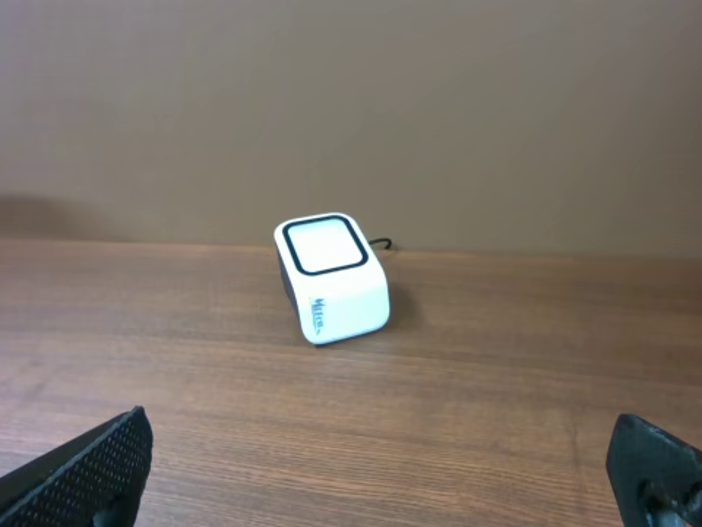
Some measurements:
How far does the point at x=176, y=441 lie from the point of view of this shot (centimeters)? ~35.7 cm
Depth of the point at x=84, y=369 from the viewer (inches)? ~17.6 in
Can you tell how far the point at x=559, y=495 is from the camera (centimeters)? ~28.6 cm
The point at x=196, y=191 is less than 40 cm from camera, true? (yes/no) no
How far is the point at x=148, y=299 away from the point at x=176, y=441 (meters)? ~0.251 m
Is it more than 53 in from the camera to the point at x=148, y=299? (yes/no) no
